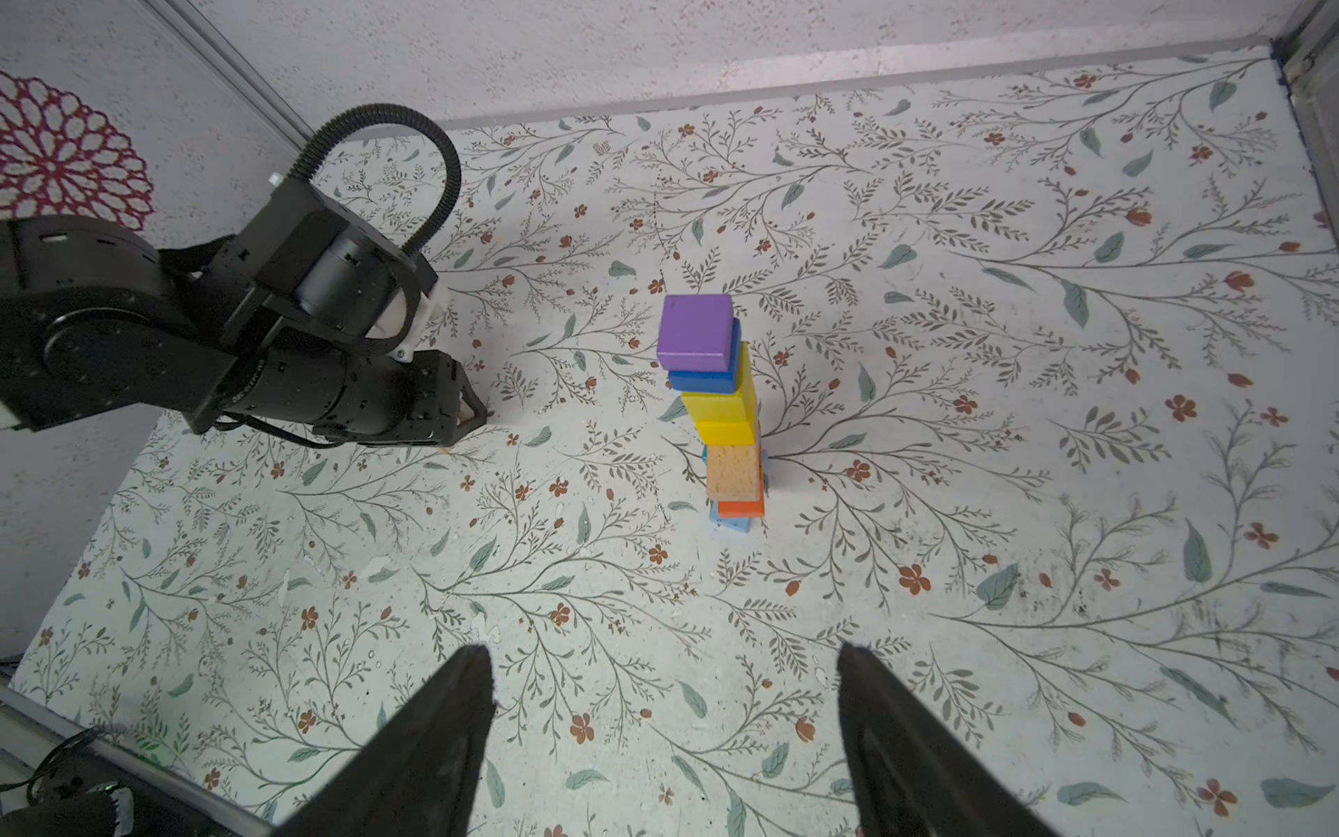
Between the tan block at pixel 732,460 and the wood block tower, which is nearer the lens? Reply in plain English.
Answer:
The wood block tower sits closer.
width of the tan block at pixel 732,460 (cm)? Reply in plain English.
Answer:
My estimate is 3.0 centimeters.
